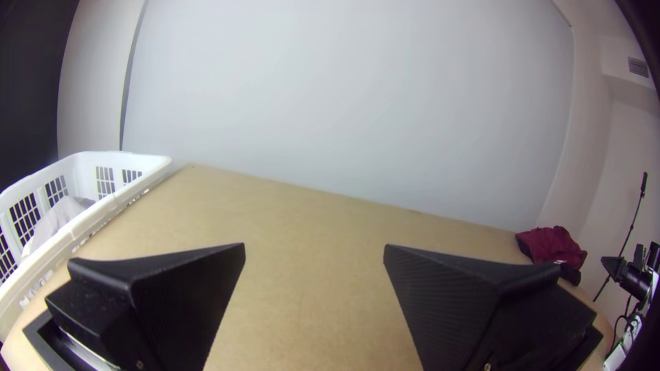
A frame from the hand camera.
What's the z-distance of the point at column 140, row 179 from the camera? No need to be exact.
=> 0.34 metres
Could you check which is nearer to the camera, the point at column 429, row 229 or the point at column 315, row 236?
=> the point at column 315, row 236
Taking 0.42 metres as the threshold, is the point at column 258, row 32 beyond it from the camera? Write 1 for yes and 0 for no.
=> 1
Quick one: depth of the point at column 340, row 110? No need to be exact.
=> 0.61 metres
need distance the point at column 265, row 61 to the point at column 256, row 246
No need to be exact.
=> 0.49 metres
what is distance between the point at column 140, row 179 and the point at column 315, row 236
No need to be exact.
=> 0.33 metres
